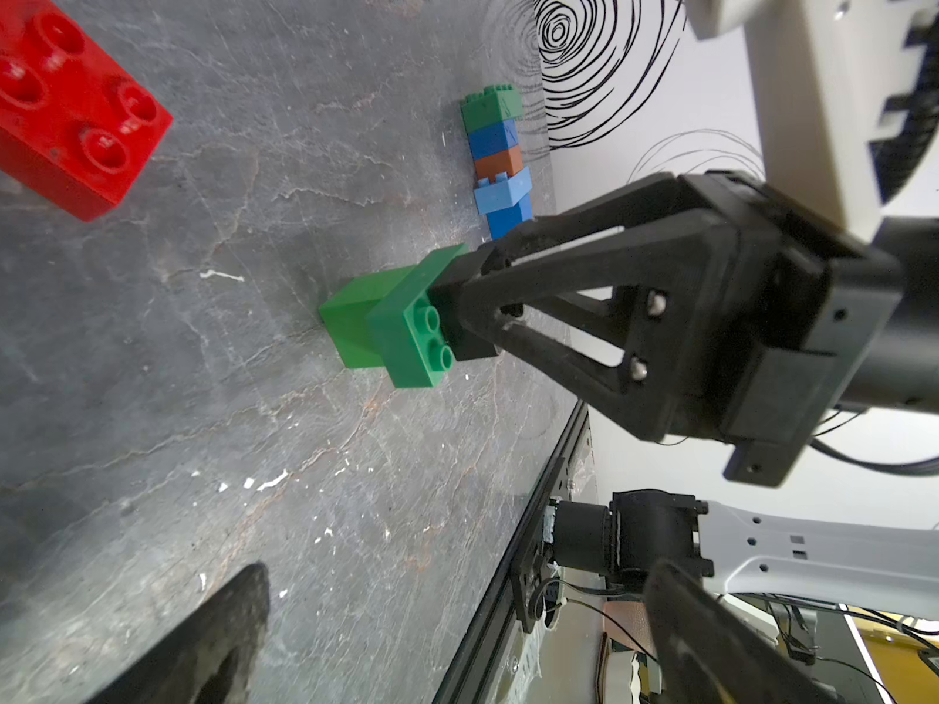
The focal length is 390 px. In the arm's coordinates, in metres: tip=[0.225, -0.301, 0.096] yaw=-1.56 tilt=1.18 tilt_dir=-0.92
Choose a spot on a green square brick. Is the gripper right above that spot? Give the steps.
Green square brick: at (401, 321)
Where the gripper would land: (226, 527)
Error right in the picture ~ 0.026 m
Error up in the picture ~ 0.067 m
Picture right, in the arm's axes = (cos(yaw), sin(yaw)) = (cos(-1.56), sin(-1.56)) = (0.011, -1.000)
Picture up, in the arm's axes = (-sin(yaw), cos(yaw)) = (1.000, 0.011)
Move = error right * picture right + error up * picture up = 0.026 * (0.011, -1.000) + 0.067 * (1.000, 0.011) = (0.067, -0.025) m
New position = tip + move = (0.225, -0.301) + (0.067, -0.025) = (0.292, -0.326) m
Length of the move = sqrt(0.067**2 + (-0.025)**2) = 0.072 m
Lined up (within 0.02 m)? 0.072 >= 0.02, so no
